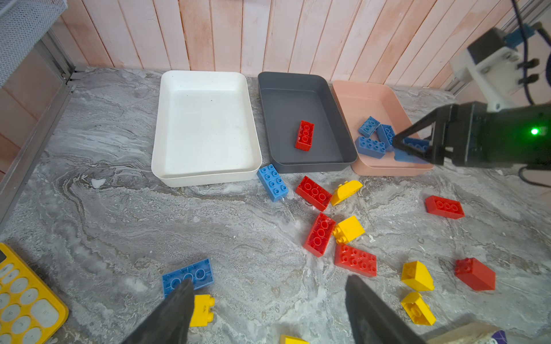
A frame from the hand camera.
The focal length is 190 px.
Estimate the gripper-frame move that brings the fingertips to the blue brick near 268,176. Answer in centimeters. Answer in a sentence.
The gripper should go 0.2cm to the right, 7.5cm down and 26.9cm forward.
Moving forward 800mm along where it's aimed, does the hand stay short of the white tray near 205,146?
no
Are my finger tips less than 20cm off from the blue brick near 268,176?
no
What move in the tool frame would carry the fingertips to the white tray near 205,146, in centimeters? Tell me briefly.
You'd move 12.8cm to the left, 3.7cm down and 32.4cm forward.
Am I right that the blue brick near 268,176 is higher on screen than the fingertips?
Yes.
